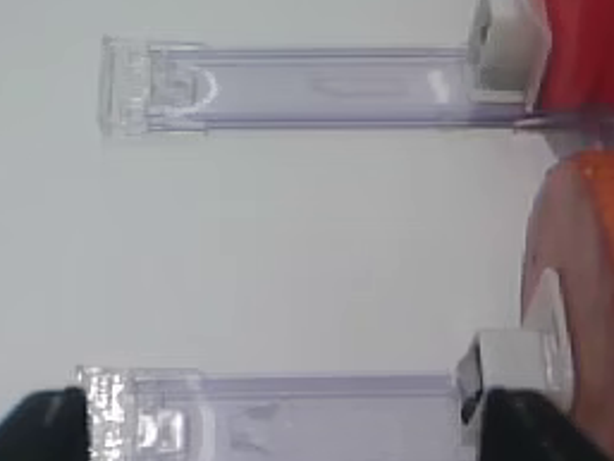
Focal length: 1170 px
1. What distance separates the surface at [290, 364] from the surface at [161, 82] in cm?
11.5
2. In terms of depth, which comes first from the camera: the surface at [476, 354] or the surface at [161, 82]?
surface at [476, 354]
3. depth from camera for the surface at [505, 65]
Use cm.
38.4
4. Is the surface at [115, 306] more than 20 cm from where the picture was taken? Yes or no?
yes
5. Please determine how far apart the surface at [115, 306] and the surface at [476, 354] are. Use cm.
11.2
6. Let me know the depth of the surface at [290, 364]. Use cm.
34.6
